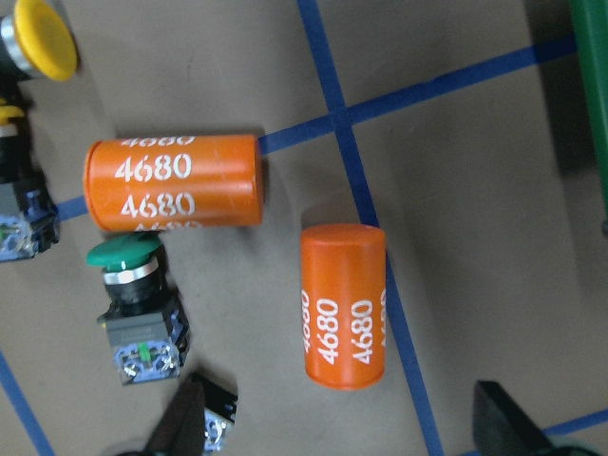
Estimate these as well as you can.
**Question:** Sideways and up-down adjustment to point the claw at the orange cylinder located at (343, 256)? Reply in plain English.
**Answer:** Roughly 6 millimeters right and 38 millimeters up.

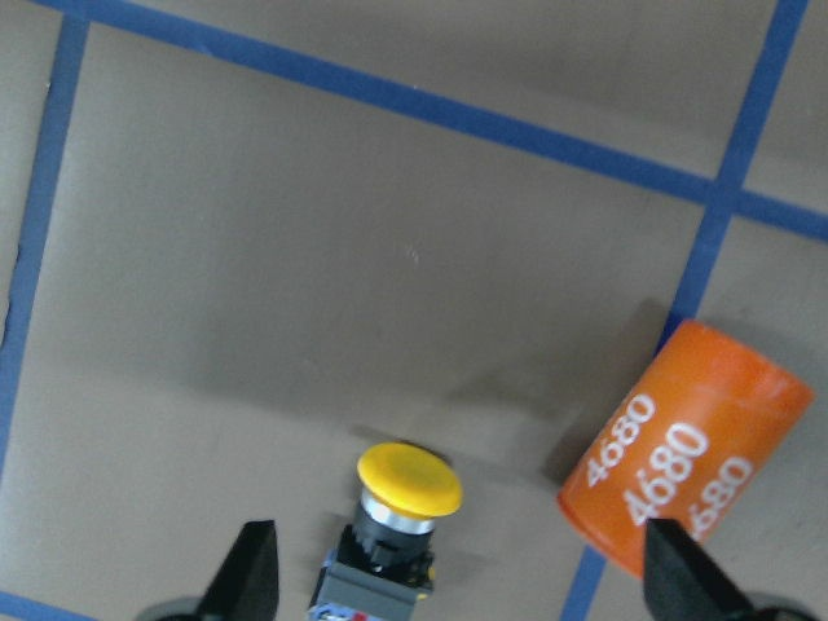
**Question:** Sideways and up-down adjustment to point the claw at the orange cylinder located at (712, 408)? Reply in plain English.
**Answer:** Roughly 78 millimeters right and 26 millimeters up.

